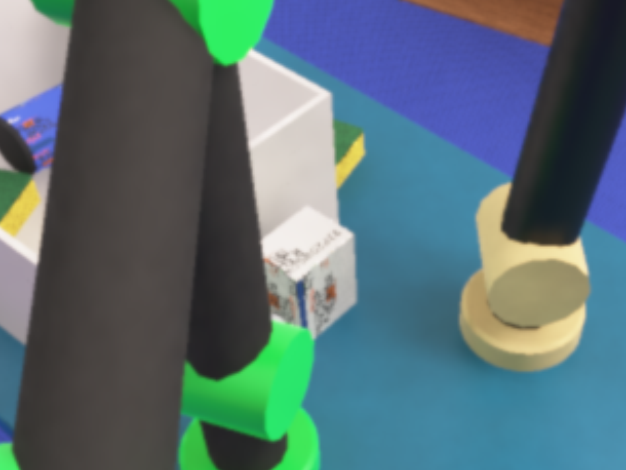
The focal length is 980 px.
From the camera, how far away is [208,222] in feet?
1.935

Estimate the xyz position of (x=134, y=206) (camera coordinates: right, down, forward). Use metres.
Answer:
(-0.073, -0.011, 0.431)

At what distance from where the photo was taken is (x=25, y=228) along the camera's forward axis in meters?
1.051

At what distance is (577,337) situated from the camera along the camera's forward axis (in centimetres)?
88.7

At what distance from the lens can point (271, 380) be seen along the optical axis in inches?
26.93

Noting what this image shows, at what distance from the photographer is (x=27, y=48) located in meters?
1.157

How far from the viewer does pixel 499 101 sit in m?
2.236

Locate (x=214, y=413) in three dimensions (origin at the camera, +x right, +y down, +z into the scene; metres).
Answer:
(-0.068, 0.127, 0.708)

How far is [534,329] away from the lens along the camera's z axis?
0.877m

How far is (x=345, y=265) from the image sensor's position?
909mm

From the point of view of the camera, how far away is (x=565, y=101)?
702 millimetres
